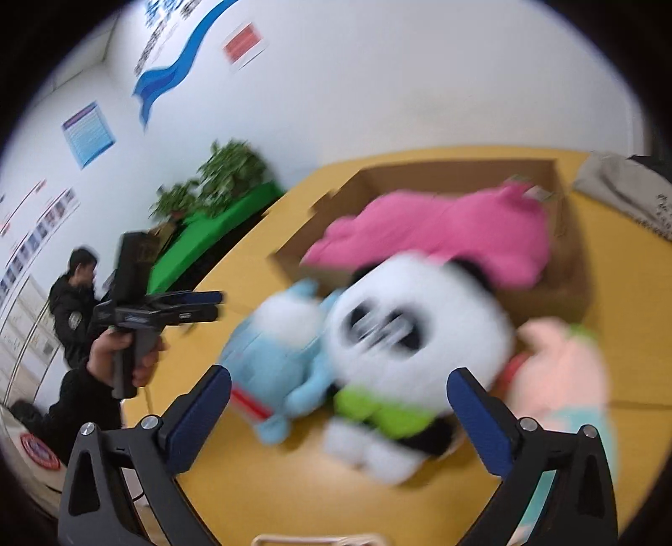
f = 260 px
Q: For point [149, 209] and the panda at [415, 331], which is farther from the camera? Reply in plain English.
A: Looking at point [149, 209] and the panda at [415, 331], the one further back is point [149, 209].
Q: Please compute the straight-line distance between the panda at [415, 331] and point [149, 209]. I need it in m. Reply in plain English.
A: Going straight from the panda at [415, 331] to point [149, 209] covers 2.632 meters.
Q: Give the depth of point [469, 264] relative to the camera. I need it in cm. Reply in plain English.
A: In this image, the depth of point [469, 264] is roughly 21.1 centimeters.
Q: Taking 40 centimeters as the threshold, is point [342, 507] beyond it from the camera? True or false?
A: false
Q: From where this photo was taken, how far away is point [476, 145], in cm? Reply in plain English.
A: The distance from the camera to point [476, 145] is 70.4 centimeters.
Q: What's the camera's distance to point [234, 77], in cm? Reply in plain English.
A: Point [234, 77] is at a depth of 87.3 centimeters.
